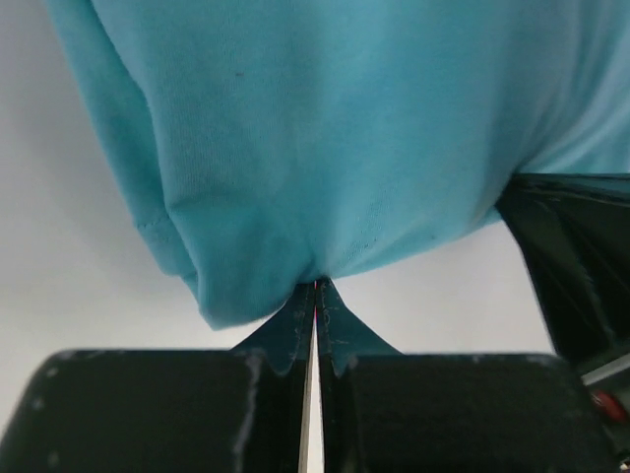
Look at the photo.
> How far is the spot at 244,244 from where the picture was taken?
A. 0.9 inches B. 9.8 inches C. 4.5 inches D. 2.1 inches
C
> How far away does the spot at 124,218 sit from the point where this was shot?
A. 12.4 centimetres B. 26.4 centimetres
A
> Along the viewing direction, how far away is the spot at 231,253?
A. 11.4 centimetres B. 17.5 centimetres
A
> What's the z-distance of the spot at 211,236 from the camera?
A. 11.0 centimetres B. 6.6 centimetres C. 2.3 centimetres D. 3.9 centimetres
A
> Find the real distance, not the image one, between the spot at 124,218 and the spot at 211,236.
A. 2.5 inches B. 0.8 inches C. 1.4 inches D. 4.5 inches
C
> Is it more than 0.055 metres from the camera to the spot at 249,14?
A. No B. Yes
B
